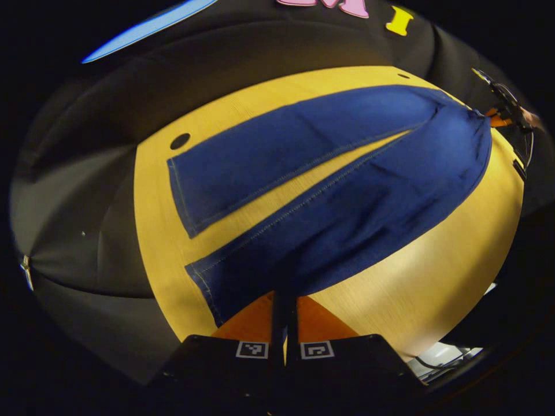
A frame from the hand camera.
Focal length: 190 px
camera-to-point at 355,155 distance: 26.2 cm.
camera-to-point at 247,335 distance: 7.3 cm.
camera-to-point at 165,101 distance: 32.4 cm.
